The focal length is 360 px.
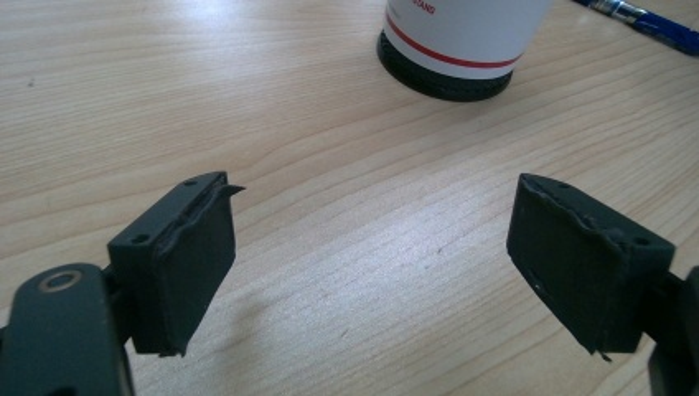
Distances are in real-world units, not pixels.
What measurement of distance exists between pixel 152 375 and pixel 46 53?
0.580 feet

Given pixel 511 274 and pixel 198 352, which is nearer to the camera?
pixel 198 352

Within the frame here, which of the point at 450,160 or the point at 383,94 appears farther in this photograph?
the point at 383,94

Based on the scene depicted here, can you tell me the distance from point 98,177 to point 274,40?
0.401ft

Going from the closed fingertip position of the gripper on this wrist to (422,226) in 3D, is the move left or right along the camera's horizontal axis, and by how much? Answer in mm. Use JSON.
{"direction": "right", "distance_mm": 26}

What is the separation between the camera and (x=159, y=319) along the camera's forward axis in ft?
0.224

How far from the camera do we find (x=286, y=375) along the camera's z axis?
0.113 meters

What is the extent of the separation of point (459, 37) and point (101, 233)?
176 mm

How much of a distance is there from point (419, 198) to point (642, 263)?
0.096 metres

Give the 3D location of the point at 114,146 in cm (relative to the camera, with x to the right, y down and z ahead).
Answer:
(-10.3, -2.3, 15.6)

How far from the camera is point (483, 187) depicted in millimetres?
165

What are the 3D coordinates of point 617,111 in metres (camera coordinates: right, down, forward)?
(0.158, -0.051, 0.210)

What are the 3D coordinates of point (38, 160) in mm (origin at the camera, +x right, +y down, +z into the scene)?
(-129, -16, 147)

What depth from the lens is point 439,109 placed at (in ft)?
0.632

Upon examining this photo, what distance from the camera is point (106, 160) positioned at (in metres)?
0.151

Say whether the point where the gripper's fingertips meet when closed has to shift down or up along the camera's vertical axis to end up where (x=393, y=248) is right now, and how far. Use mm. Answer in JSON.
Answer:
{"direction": "down", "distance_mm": 25}

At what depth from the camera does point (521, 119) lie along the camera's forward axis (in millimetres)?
196

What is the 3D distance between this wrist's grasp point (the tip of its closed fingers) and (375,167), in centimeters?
5.9

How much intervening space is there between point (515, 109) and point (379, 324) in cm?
14.5

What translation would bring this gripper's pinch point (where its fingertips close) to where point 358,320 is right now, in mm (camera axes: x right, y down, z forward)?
(-2, 48, 17)

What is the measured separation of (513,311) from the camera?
13.3 cm

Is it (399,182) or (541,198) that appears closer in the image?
(541,198)

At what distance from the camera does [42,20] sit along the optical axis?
7.78 inches

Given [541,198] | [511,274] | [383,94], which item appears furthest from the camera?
[383,94]

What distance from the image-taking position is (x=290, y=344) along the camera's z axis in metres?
0.118

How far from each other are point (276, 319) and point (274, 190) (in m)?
0.054

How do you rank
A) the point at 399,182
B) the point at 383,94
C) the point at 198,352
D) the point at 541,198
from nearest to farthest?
the point at 541,198
the point at 198,352
the point at 399,182
the point at 383,94
